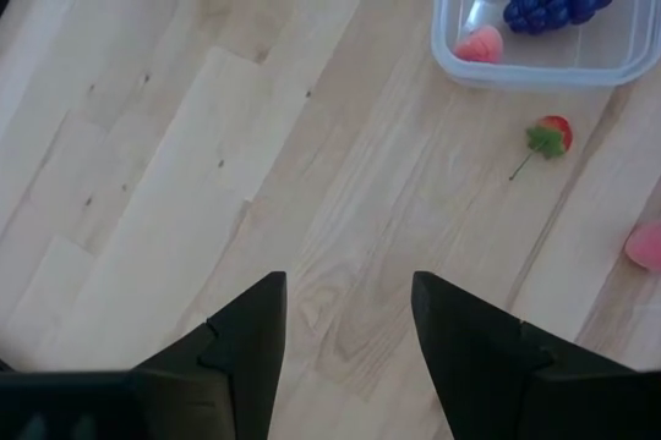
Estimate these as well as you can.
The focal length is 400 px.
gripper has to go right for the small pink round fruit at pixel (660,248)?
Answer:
Yes.
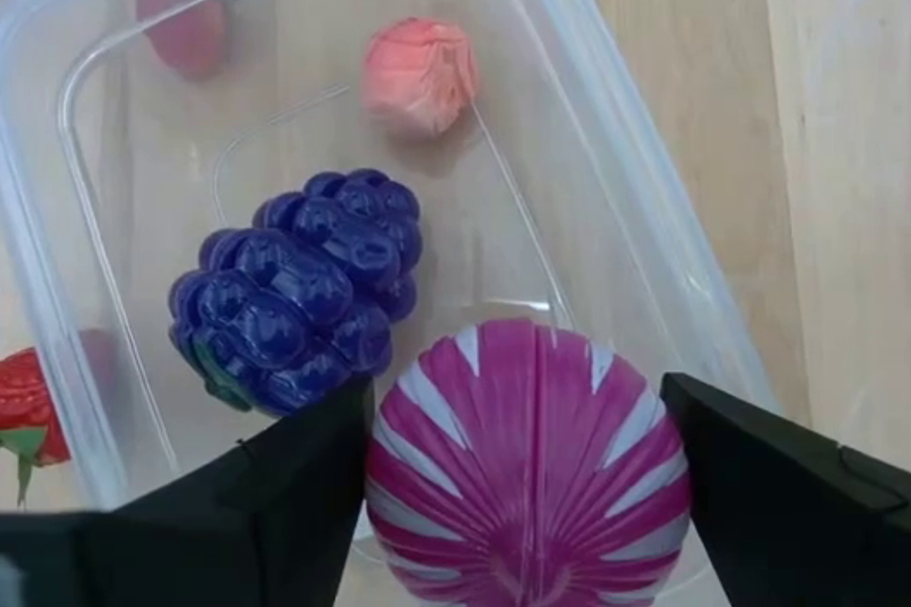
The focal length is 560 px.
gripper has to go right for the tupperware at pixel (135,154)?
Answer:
No.
